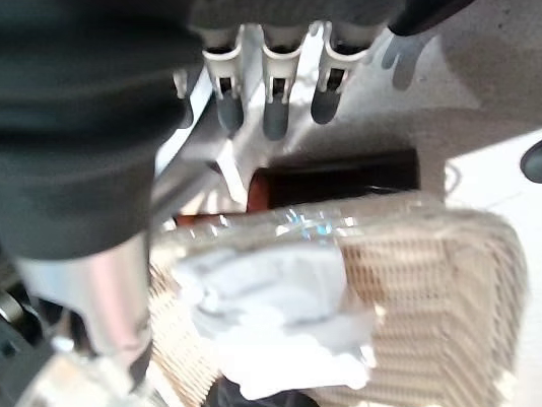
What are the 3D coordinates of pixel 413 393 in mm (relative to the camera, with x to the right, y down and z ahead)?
(140, 188, 334)

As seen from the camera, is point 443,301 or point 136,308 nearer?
point 136,308

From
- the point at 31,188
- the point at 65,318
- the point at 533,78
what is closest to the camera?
the point at 31,188

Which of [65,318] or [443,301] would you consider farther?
[443,301]

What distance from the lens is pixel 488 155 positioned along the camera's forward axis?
558 millimetres

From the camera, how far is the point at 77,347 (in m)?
0.075

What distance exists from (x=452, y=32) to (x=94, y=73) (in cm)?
57.5

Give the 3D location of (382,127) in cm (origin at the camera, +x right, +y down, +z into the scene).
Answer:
(18.9, -13.1, 58.0)

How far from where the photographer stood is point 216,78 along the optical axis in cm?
15.1

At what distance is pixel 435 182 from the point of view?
59.8 cm

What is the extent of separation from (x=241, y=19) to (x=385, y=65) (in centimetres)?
53.0

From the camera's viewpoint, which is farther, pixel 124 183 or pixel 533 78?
pixel 533 78

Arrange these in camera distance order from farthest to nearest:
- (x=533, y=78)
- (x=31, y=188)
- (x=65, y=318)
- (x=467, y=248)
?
(x=533, y=78) → (x=467, y=248) → (x=65, y=318) → (x=31, y=188)

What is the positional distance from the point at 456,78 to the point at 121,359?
585 millimetres

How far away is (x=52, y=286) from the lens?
65 mm

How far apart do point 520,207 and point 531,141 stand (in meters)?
0.113

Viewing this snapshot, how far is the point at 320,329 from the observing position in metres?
0.254

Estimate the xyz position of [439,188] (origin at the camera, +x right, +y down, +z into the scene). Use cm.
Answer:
(29.3, -2.6, 60.1)

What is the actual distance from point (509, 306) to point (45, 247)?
266 mm

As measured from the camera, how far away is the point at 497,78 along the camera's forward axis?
0.506 metres

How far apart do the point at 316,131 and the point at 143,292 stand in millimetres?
574

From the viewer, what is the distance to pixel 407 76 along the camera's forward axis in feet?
1.755

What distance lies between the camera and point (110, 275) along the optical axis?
2.65 inches
